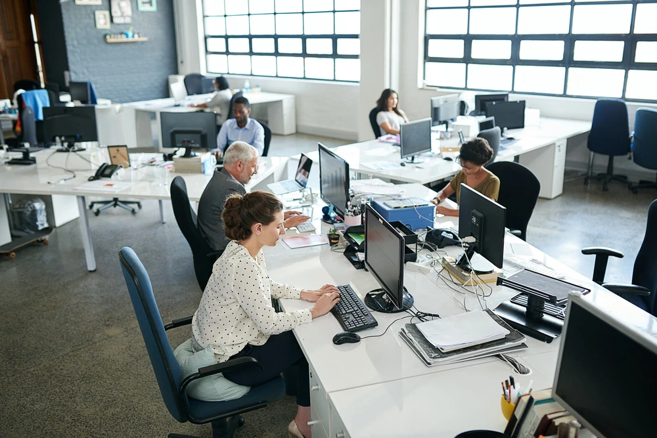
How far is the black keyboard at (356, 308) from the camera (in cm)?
242.6
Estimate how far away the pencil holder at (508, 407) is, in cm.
173.0
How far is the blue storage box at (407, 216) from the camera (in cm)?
336.5
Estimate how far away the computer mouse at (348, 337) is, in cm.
223.0
